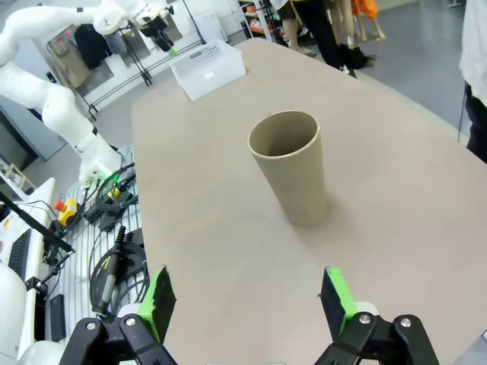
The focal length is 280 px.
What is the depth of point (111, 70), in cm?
339.8
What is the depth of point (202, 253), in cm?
44.4
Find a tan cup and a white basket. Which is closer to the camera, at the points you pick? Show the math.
Tan cup: at (284, 142), depth ≈ 36.6 cm
White basket: at (218, 65), depth ≈ 74.5 cm
Depths: 36.6 < 74.5
Answer: tan cup
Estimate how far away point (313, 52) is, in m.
2.587
